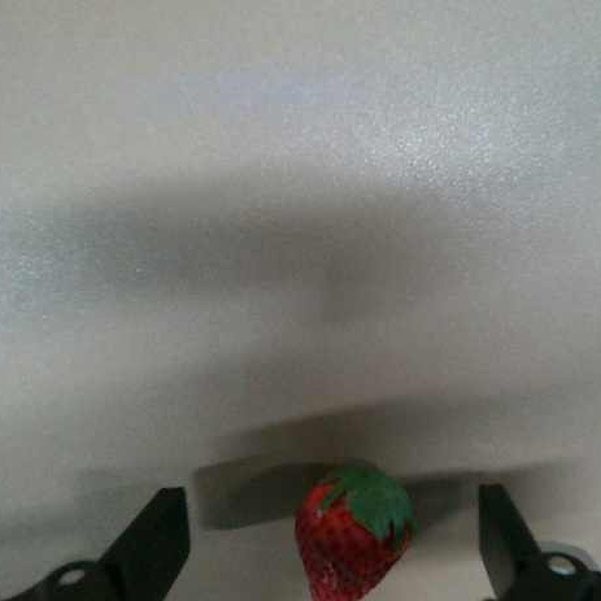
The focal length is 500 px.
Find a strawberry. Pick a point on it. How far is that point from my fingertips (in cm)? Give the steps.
Where the fingertips would meet: pixel (334, 496), depth ≈ 16.4 cm
Strawberry: pixel (355, 518), depth ≈ 12.6 cm
Ahead = object depth − fingertip depth = 12.6 − 16.4 = -3.8 cm
Right of the fingertips ≈ 0.8 cm
Down from the fingertips ≈ -0.8 cm
Distance = √(ahead² + right² + down²) = √((-3.8)² + 0.8² + (-0.8)²) = 4.0 cm
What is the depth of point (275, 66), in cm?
12.2
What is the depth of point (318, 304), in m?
0.14
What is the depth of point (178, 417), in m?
0.14
